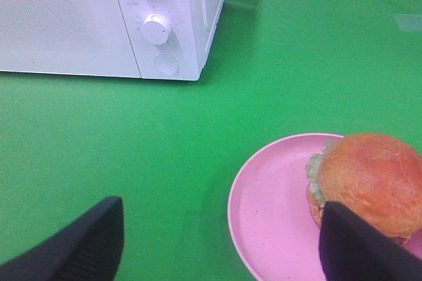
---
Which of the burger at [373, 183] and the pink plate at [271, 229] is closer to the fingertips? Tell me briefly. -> closer: the burger
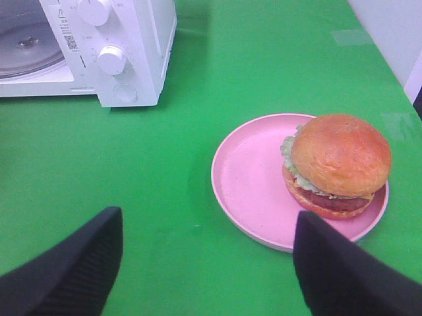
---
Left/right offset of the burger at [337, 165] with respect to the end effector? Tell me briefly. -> 13.2 cm right, more or less.
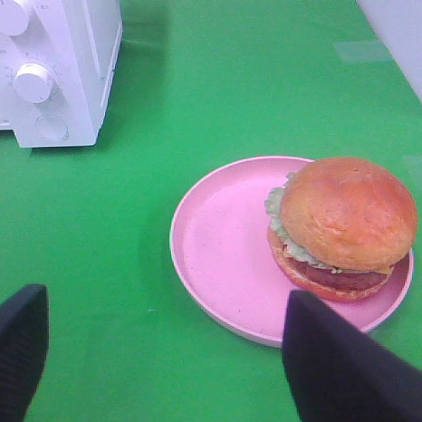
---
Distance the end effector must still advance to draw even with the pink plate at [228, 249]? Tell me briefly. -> Roughly 28.3 cm.
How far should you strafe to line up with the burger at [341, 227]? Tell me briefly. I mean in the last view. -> 13.1 cm right, approximately.
